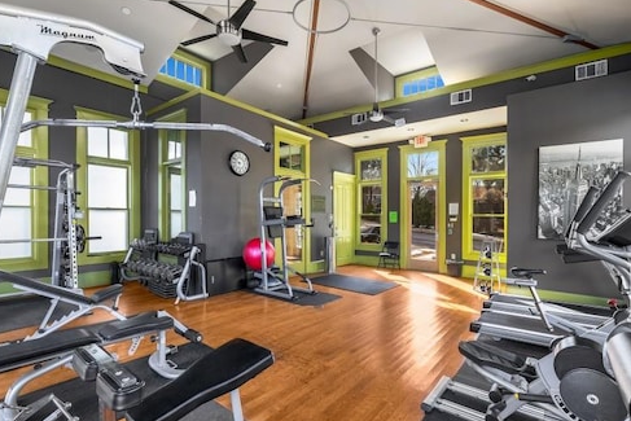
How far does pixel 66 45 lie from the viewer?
5.29 metres

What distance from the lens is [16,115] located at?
1.20 meters

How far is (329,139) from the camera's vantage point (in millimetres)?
7759

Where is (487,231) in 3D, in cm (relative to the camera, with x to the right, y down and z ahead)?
(362, 43, 664)

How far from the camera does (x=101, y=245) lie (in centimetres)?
590

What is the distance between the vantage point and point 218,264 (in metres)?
5.21

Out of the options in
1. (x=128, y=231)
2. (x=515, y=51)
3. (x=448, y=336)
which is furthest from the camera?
(x=128, y=231)

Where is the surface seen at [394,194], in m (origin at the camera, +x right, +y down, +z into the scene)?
(1.99, -0.39, 8.00)

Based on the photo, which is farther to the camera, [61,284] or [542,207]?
[542,207]

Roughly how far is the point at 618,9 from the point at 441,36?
2.17 meters

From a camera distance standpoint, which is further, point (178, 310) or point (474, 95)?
point (474, 95)

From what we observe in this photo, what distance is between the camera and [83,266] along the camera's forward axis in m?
5.60

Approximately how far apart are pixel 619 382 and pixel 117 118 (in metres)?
7.21

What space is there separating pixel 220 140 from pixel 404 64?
14.1 feet

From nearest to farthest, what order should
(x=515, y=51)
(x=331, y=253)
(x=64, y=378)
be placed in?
(x=64, y=378) → (x=515, y=51) → (x=331, y=253)

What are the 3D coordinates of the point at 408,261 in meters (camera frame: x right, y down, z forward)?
(2.28, 1.22, 7.75)

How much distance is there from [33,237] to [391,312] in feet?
18.2

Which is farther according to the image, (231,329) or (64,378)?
(231,329)

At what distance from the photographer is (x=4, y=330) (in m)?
3.50

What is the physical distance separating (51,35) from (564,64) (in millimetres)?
6396

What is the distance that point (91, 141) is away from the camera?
5.76 metres

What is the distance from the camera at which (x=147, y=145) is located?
629cm

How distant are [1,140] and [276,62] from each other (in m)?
6.08
